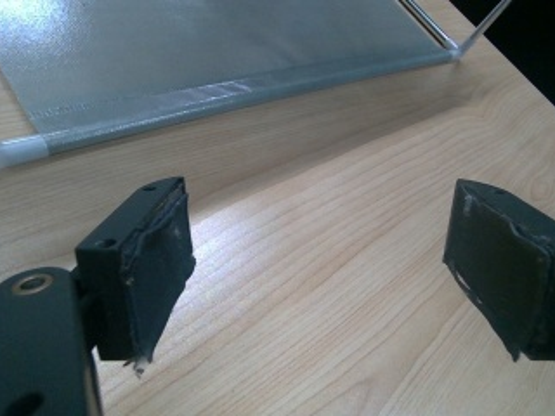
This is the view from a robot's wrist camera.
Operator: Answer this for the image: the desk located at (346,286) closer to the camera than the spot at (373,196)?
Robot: yes
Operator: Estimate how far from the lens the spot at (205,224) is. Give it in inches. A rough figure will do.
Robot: The depth is 8 in.
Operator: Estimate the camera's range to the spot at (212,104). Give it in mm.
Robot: About 246 mm.
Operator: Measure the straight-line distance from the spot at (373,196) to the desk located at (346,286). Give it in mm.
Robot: It's about 77 mm.
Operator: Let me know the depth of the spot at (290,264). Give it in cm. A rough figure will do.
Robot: 21 cm or so.
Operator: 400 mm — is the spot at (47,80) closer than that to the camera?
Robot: yes
